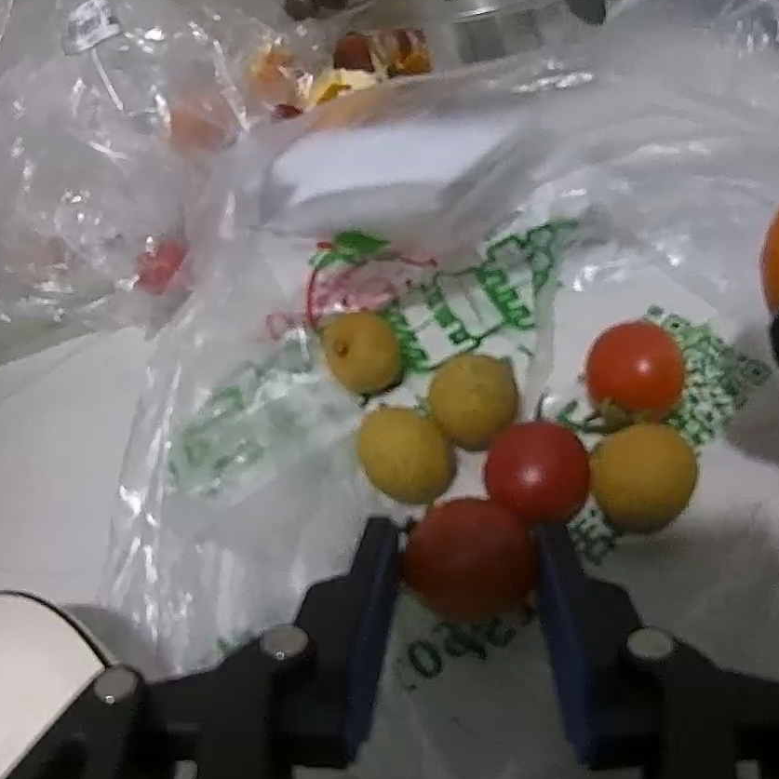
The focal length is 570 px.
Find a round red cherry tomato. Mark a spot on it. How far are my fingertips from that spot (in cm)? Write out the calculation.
Where the fingertips would meet: pixel (459, 542), depth ≈ 13.1 cm
Round red cherry tomato: pixel (467, 559), depth ≈ 11.1 cm
Forward = object depth - fingertip depth = 11.1 - 13.1 = -2.0 cm
Right of the fingertips ≈ 0.2 cm
Down from the fingertips ≈ -0.2 cm
Straight-line distance = sqrt(forward^2 + right^2 + down^2) = sqrt((-2.0)^2 + 0.2^2 + (-0.2)^2) = 2.0 cm
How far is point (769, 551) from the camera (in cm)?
12.2
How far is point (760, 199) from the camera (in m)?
0.169
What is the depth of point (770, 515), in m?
0.128
